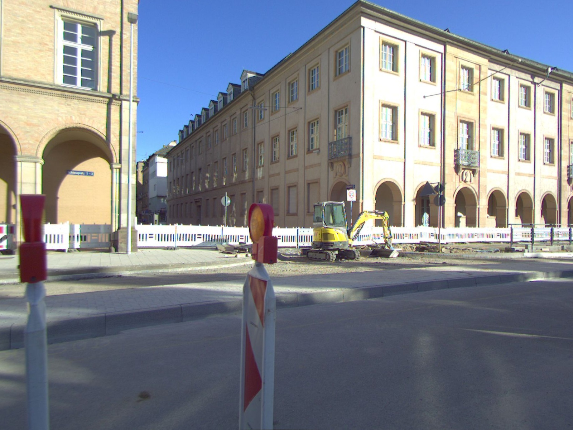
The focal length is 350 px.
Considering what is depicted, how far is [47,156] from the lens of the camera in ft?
50.6

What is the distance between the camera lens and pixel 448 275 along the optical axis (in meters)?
8.29

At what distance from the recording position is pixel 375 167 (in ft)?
68.7

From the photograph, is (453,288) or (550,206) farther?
(550,206)

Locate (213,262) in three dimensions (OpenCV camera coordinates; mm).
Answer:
(-2482, 1554, 11921)

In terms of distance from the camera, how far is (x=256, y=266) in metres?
11.6

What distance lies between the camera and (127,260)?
36.7ft

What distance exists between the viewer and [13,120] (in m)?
12.3

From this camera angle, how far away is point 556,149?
98.7ft

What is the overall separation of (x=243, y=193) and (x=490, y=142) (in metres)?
21.3

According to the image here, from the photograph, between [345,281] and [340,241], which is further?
[340,241]

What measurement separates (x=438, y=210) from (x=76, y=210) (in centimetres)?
2111

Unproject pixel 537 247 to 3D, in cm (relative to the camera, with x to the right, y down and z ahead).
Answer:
(1389, 174, 1976)

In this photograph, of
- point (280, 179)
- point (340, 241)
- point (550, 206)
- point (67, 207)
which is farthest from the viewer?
point (550, 206)

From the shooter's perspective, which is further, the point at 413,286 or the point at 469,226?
the point at 469,226

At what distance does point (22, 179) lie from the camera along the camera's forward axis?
12448mm

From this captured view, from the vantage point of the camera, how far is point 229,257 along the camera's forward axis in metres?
12.5

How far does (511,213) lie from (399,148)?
12.4 metres

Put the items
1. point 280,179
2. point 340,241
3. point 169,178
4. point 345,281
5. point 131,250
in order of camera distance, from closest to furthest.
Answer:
point 345,281, point 131,250, point 340,241, point 280,179, point 169,178

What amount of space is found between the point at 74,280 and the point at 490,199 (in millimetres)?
32057

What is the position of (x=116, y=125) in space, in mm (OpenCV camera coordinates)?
(-6751, -3410, 13951)

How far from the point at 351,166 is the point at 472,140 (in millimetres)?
10469

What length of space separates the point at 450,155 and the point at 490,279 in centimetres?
1698
